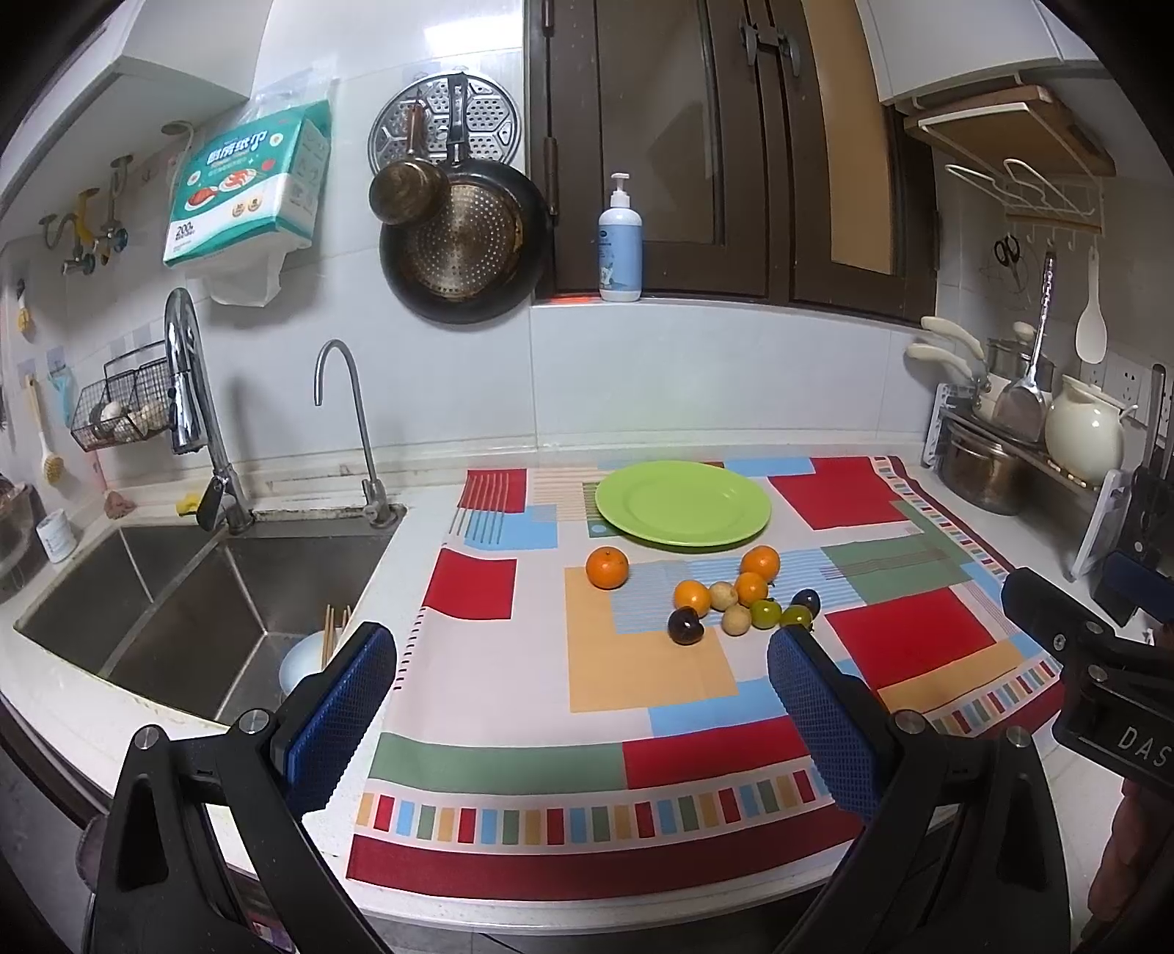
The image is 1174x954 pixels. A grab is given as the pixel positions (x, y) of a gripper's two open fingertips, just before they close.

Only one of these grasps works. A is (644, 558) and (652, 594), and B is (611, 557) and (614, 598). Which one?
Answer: B

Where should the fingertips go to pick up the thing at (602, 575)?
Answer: [[564, 583], [650, 569]]

